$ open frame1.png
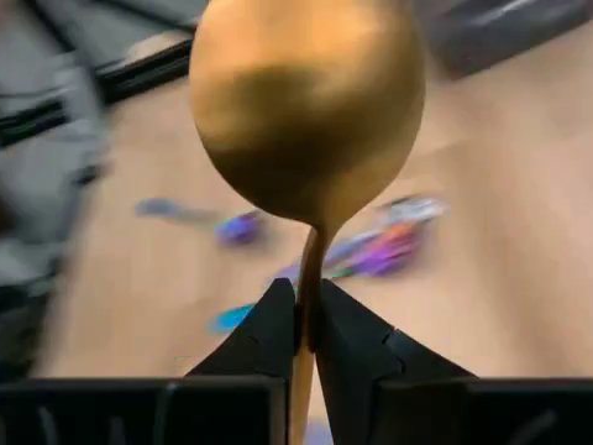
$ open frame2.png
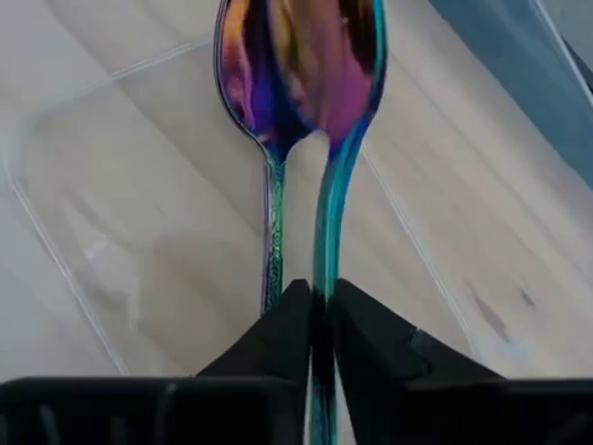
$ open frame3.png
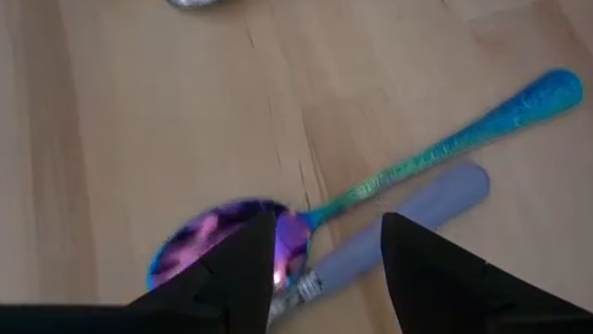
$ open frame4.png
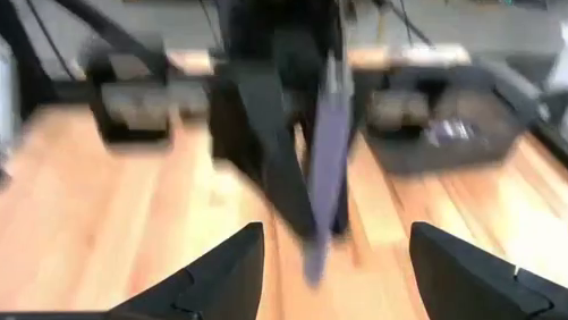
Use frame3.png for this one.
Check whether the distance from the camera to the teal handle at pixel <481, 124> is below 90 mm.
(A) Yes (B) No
(B) No

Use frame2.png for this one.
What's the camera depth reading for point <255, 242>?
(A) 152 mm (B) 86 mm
(A) 152 mm

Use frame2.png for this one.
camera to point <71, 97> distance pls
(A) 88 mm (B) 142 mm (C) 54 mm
(B) 142 mm

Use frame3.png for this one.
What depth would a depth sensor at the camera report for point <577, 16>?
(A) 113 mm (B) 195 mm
(B) 195 mm

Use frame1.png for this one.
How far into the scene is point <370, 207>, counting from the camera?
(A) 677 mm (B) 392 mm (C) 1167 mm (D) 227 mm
(B) 392 mm

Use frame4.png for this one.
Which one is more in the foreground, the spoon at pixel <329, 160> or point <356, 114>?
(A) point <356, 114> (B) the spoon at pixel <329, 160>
(B) the spoon at pixel <329, 160>

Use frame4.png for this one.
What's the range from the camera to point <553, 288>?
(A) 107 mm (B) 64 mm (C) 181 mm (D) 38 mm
(B) 64 mm

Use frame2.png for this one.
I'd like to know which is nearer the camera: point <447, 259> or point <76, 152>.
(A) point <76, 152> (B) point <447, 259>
(A) point <76, 152>

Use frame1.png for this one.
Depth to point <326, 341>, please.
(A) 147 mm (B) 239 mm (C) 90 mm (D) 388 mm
(C) 90 mm

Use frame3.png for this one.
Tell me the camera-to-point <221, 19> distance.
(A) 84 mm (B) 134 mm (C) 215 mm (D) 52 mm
(C) 215 mm

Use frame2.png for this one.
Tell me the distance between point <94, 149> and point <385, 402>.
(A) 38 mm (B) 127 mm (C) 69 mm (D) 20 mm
(B) 127 mm

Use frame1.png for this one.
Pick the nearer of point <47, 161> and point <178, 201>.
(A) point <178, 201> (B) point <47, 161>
(A) point <178, 201>

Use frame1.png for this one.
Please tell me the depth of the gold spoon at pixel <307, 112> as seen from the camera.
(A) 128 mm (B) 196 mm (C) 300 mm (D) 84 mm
(D) 84 mm

